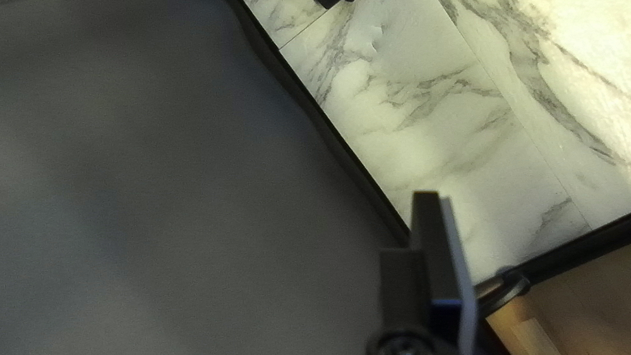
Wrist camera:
How far back from the lens is the spot at pixel (x=506, y=285), in metres?
Answer: 0.665 m.
How far back from the lens is the spot at pixel (x=587, y=287), in metres?
Answer: 0.658 m.
How far back from the lens is the spot at pixel (x=201, y=46), in metres?
Answer: 0.638 m.
How far back from the lens is the spot at pixel (x=461, y=132), in metres?
Answer: 0.641 m.
How far back from the lens is the spot at pixel (x=378, y=181), in metres?
Answer: 0.692 m.
How far back from the lens is the spot at pixel (x=124, y=235), in metres?
Answer: 0.467 m.
